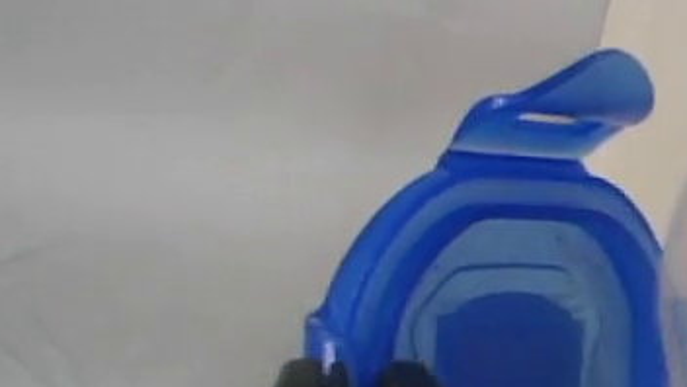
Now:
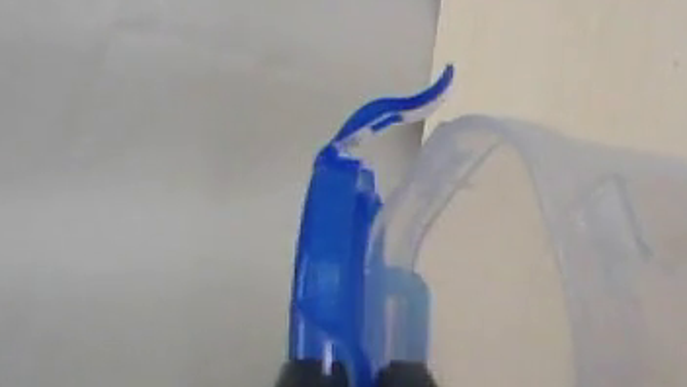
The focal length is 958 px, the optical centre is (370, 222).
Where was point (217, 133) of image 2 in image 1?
[369, 81]
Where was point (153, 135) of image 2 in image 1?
[303, 76]
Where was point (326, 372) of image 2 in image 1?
on the gripper
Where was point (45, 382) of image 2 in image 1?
[171, 322]
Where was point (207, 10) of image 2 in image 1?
out of view
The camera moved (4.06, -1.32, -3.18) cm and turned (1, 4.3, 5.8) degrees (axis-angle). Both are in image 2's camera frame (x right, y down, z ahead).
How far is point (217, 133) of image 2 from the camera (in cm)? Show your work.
Match in image 1: (369, 81)
Lens distortion: small
Without the rotation = (369, 81) rotated by (-1, -4.3, -5.8) degrees = (284, 102)
Parallax in x = 284 - 217 = 67 px
Pixels from centre = 284 - 370 = -86 px
Depth = (focal length * move right - pixels from centre * move ahead) / parallax = (958 * 4.06 - (-86) * (-3.18)) / 67 = (3889.48 - 273.48) / 67 = 3616 / 67 = 54.0 cm
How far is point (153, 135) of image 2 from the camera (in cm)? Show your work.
Match in image 1: (303, 76)
Lens distortion: small
Without the rotation = (303, 76) rotated by (-1, -4.3, -5.8) degrees = (217, 103)
Parallax in x = 217 - 153 = 64 px
Pixels from centre = 217 - 370 = -153 px
Depth = (focal length * move right - pixels from centre * move ahead) / parallax = (958 * 4.06 - (-153) * (-3.18)) / 64 = (3889.48 - 486.54) / 64 = 3402.94 / 64 = 53.2 cm
